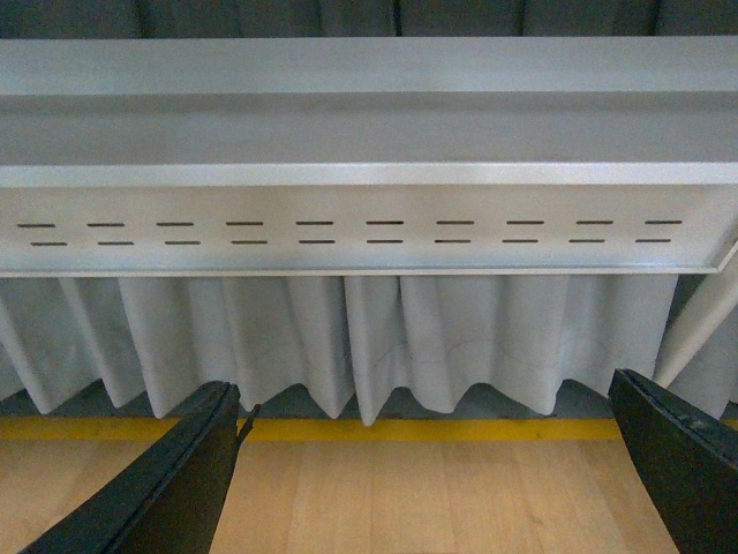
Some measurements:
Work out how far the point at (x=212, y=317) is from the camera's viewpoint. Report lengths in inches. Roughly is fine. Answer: 31
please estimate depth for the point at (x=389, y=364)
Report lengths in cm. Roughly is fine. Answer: 79
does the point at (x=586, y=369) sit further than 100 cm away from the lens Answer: No
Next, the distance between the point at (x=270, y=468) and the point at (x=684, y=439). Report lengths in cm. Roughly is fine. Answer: 76
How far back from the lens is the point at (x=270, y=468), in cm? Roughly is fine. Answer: 75
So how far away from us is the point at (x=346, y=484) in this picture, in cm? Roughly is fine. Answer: 73
